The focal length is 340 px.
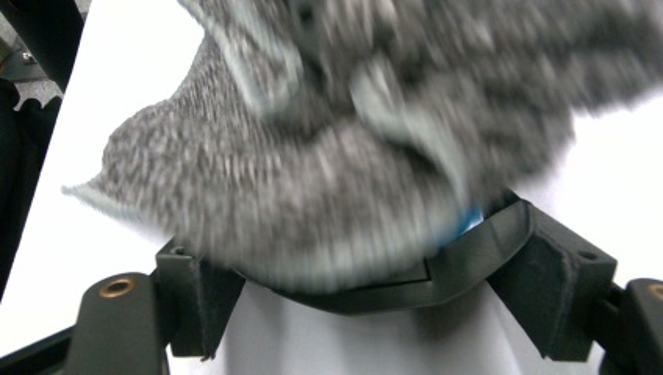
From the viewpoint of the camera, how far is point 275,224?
67 millimetres

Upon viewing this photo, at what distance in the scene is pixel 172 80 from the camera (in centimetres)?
13.6

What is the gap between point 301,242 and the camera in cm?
6.8

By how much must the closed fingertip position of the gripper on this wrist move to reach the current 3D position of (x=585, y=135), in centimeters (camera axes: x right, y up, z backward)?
(8.1, 2.7, -0.6)

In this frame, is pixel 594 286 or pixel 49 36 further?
pixel 49 36

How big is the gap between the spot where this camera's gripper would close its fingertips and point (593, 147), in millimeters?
85

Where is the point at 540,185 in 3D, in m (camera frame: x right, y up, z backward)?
(0.069, 0.001, -0.110)

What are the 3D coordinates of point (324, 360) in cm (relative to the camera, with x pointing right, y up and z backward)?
(-0.2, -4.6, -9.0)

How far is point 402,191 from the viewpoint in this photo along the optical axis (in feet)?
0.221

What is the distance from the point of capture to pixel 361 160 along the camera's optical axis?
2.61 inches

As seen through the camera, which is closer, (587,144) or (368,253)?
(368,253)

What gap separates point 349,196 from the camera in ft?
0.220

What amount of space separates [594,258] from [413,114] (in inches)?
1.60

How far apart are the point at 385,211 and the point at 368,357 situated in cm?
4.6

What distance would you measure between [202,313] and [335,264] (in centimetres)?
2.8

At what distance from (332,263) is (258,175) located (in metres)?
0.023

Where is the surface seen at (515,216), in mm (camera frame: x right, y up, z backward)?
(39, -6, -72)

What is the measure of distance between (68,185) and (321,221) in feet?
0.327

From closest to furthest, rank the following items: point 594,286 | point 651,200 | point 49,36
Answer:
point 594,286, point 651,200, point 49,36

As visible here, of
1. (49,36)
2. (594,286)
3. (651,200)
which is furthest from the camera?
(49,36)

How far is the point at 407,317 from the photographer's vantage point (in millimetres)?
94

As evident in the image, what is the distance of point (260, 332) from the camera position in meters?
0.093

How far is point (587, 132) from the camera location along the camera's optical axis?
119 millimetres

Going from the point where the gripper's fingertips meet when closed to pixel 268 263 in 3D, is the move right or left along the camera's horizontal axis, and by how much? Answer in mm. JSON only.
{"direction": "left", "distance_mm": 22}

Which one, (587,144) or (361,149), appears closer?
(361,149)

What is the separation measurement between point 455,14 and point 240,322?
0.091 m

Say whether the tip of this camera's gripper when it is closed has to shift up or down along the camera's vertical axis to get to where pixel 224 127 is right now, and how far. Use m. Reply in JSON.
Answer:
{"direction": "up", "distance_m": 0.021}
